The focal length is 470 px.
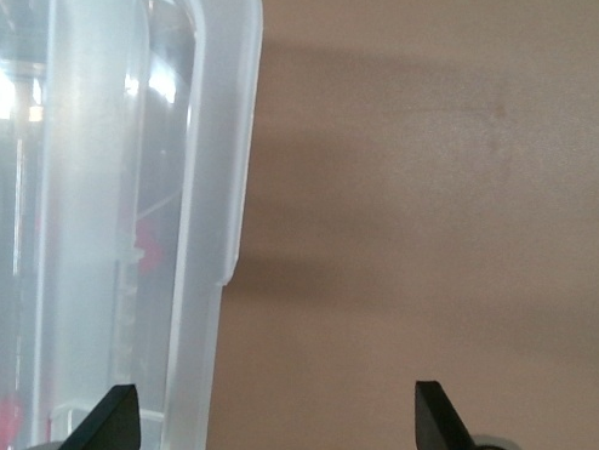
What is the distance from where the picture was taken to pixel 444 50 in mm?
284

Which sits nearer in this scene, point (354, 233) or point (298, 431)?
point (354, 233)

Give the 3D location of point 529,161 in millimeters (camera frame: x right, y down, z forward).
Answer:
(144, -40, 290)

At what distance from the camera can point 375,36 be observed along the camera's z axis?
0.938 ft

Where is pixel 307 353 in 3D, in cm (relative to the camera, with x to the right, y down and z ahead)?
(0.6, 8.8, 32.2)

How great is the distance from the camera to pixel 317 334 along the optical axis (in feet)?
1.048

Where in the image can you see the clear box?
[215, 170]

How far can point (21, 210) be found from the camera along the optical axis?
28.1cm

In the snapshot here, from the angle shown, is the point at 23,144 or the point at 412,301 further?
the point at 412,301

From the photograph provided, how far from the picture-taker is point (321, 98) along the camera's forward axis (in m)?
0.295

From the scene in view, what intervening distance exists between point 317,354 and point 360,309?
44 millimetres

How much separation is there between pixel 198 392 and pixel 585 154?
26.6 centimetres

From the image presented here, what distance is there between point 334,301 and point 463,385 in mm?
106

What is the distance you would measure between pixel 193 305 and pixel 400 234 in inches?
7.11

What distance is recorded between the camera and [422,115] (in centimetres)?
29.1

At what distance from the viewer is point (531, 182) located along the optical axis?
0.291 m

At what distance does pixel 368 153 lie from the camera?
29.7cm
